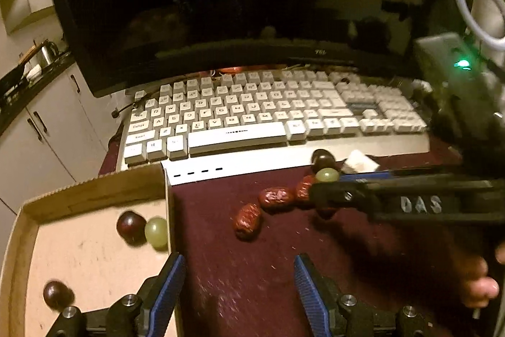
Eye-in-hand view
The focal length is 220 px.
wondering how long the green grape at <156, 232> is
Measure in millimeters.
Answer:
28 mm
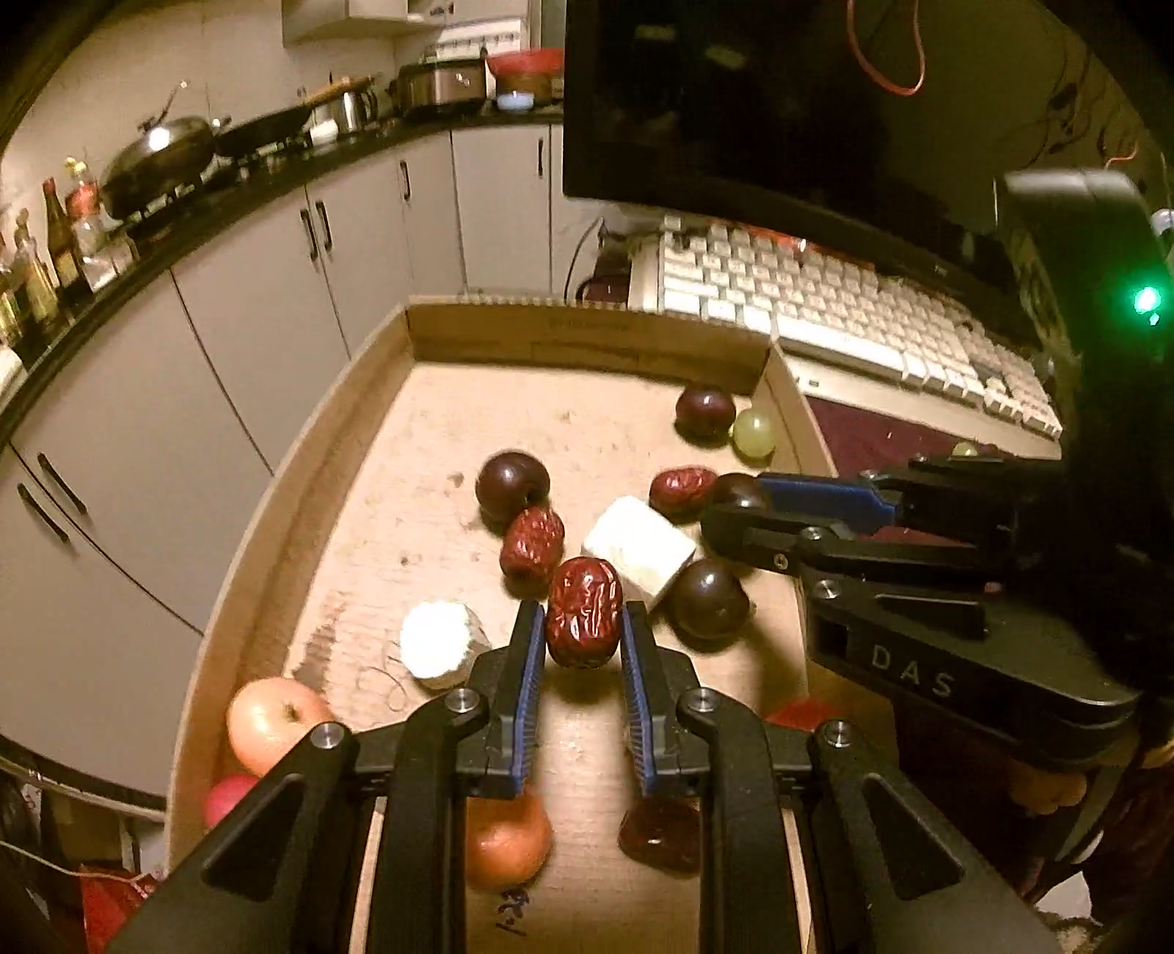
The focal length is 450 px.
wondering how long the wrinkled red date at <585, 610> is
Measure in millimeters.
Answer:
30 mm
